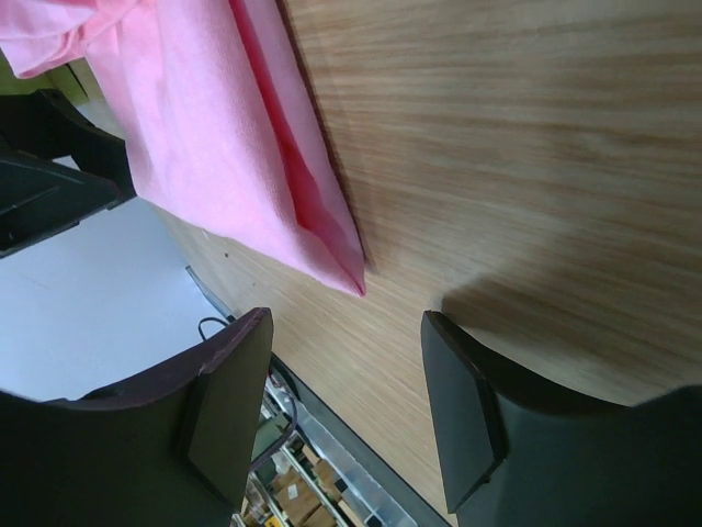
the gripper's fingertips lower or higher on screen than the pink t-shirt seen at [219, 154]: Lower.
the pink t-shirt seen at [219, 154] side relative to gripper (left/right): Left.
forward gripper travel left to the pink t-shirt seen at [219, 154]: 3.8 centimetres.
